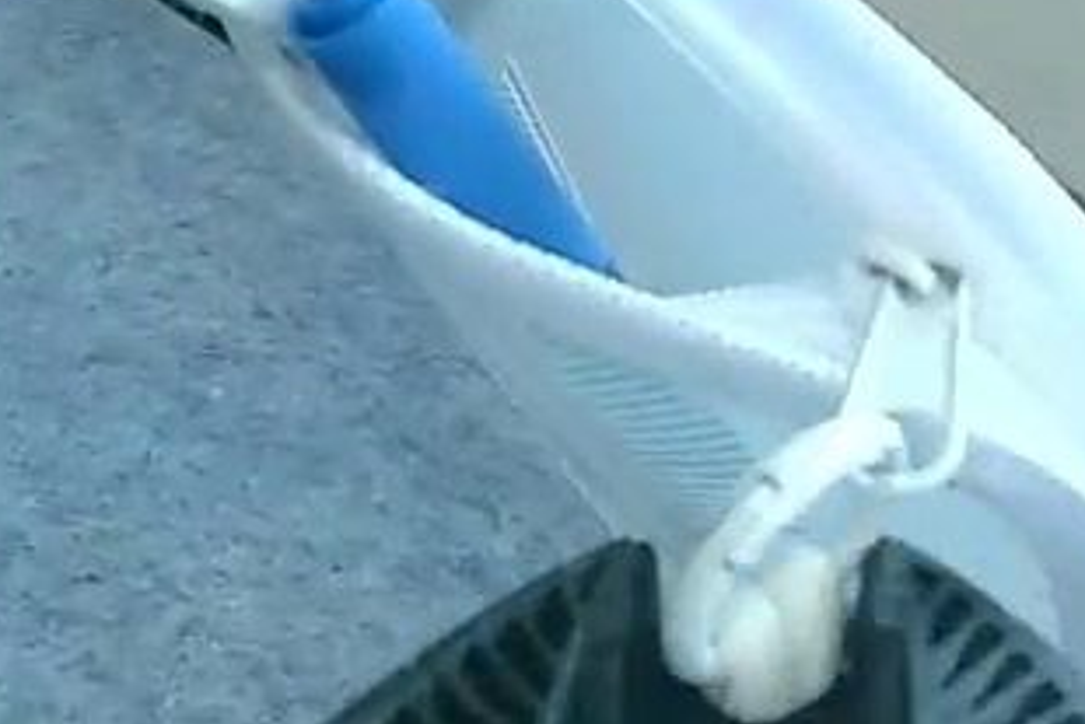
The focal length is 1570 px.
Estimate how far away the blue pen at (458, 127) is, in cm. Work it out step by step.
Real size ≈ 1.2 cm
Edge pixels: (400, 172), (500, 96)
Apparent size = √((500 − 400)² + (172 − 96)²) = 126 px
Depth = focal length × real size ÷ apparent size = 1570 × 1.2 ÷ 126 = 15.0 cm
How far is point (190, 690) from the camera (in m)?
0.299
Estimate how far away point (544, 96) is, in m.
0.176
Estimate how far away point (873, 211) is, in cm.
14.6
